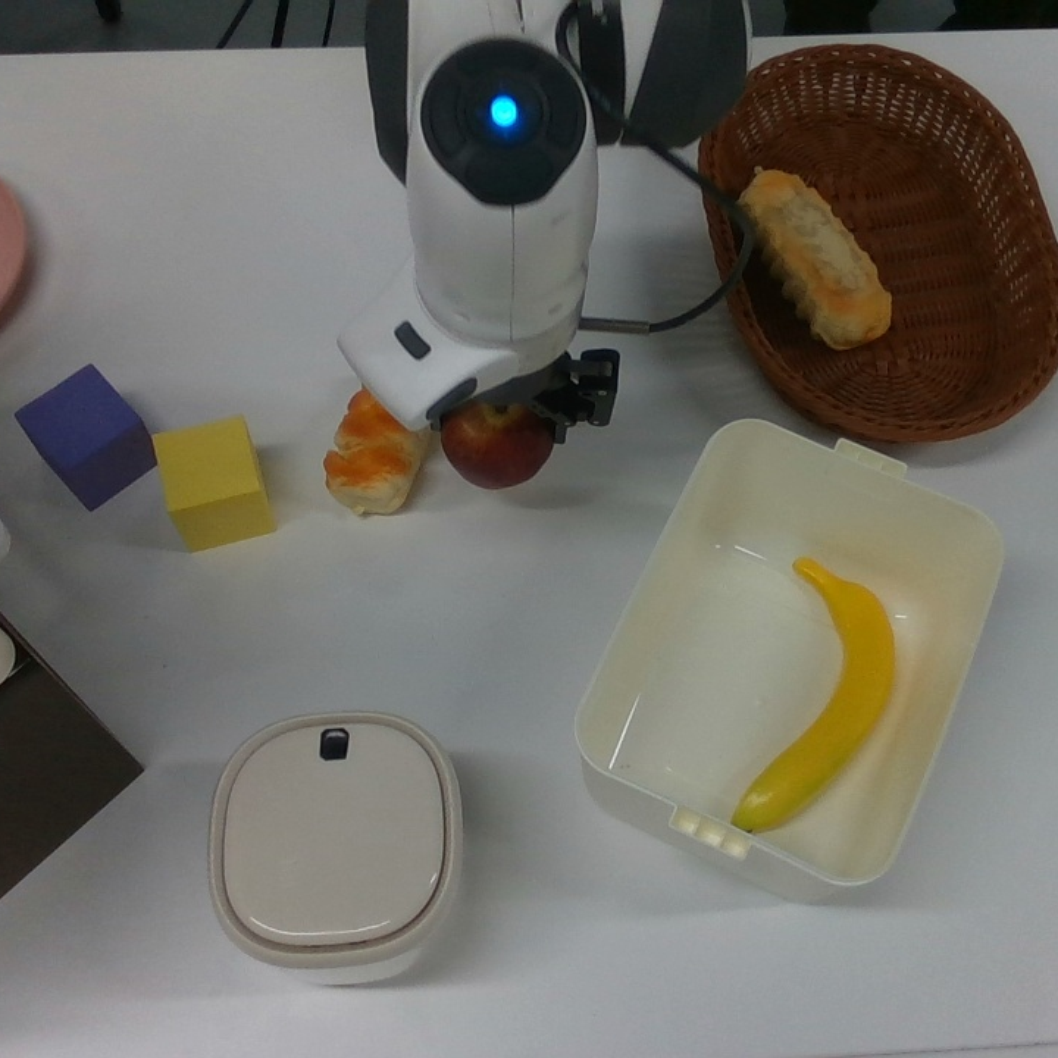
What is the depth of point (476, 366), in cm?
65.1
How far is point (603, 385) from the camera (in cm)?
76.8
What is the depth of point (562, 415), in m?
0.811
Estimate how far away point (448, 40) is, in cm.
54.9
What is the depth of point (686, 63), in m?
0.597
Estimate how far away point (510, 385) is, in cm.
71.4
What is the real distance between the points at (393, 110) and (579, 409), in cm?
27.1
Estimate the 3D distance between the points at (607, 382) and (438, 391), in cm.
14.6
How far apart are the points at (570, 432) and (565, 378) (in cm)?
9.2
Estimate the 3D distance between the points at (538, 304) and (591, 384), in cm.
16.5
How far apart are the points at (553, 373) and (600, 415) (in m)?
0.081
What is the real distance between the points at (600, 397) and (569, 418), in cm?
4.1
